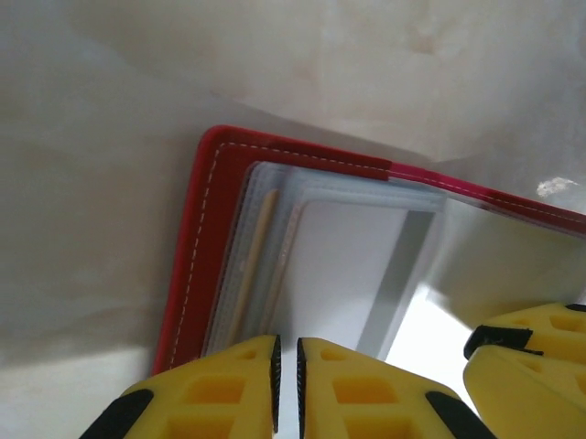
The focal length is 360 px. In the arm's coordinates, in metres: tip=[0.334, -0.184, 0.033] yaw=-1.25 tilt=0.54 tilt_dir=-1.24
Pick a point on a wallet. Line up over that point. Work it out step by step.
Wallet: at (308, 240)
Where the gripper would land: (277, 337)
Gap right in the picture ≈ 0.009 m
Gap up in the picture ≈ 0.028 m
Picture right, in the arm's axes = (cos(yaw), sin(yaw)) = (cos(-1.25), sin(-1.25)) = (0.315, -0.949)
Picture up, in the arm's axes = (-sin(yaw), cos(yaw)) = (0.949, 0.315)
Move = gap right · picture right + gap up · picture up = 0.009 · (0.315, -0.949) + 0.028 · (0.949, 0.315) = (0.029, 0.000) m
Target = tip + move = (0.334, -0.184) + (0.029, 0.000) = (0.363, -0.184) m
Length of the move = √(0.029² + 0.000²) = 0.029 m
Already lined up (within 0.02 m)? 0.029 ≥ 0.02, so no
